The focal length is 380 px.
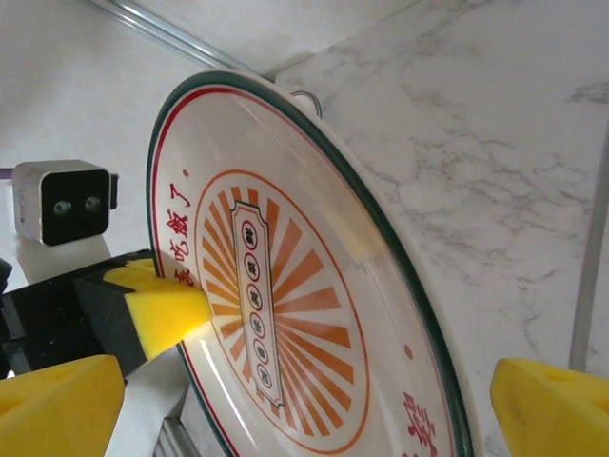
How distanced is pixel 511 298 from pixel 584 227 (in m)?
0.07

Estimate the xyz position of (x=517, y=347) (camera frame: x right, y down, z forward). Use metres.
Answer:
(0.158, 0.086, 0.275)

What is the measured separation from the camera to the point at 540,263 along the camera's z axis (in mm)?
277

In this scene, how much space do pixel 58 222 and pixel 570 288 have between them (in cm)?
32.7

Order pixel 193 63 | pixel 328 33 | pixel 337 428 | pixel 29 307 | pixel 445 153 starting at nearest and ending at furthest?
1. pixel 337 428
2. pixel 29 307
3. pixel 445 153
4. pixel 328 33
5. pixel 193 63

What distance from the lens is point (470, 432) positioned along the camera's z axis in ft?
0.25

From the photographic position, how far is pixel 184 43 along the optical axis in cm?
70.1

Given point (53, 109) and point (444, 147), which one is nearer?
point (444, 147)

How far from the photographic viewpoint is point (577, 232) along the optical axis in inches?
10.34

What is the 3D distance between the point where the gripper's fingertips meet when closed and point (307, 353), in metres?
0.04

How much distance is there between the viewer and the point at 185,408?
71.0 cm

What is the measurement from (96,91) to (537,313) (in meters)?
0.72

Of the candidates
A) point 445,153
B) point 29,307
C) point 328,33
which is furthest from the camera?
point 328,33

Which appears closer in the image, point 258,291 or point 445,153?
point 258,291

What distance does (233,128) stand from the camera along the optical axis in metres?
0.12

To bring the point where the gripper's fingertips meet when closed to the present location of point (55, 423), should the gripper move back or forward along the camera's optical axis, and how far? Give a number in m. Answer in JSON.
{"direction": "back", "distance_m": 0.022}

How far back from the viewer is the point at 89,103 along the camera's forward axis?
2.099 feet

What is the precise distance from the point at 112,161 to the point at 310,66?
391mm

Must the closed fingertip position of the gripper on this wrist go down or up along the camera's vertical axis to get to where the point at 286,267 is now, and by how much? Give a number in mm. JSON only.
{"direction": "up", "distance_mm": 24}

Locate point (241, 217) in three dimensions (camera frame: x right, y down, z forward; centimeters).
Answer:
(-2.3, -0.5, 14.0)

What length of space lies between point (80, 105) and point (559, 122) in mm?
687

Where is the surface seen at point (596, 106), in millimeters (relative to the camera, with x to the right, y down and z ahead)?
(215, -93, 274)

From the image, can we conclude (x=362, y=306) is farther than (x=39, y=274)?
No

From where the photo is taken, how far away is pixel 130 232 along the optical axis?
70.0cm

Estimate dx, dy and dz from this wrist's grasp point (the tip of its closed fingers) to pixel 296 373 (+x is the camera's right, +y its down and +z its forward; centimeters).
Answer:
(-0.4, 1.7, 4.6)

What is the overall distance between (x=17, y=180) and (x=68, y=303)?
7.0cm

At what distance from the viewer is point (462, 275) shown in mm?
324
